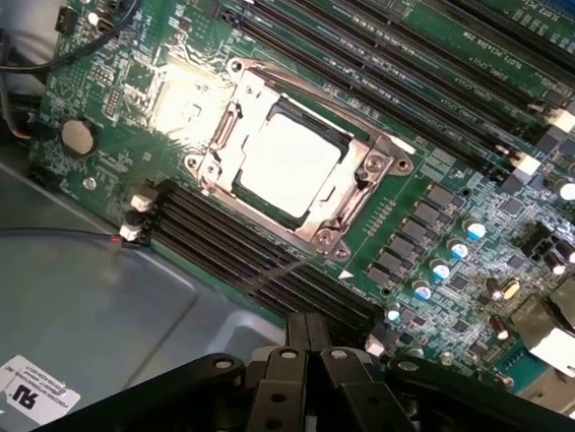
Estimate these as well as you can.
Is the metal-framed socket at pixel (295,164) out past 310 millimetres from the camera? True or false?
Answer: False.
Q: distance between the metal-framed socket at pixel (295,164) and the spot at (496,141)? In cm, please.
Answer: 9.1 centimetres.
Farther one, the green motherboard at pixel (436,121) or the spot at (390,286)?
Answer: The spot at (390,286).
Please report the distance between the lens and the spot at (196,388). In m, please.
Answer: 0.092 metres.
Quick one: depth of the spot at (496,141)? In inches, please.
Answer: 7.1 inches.
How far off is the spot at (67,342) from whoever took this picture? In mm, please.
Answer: 167 millimetres.
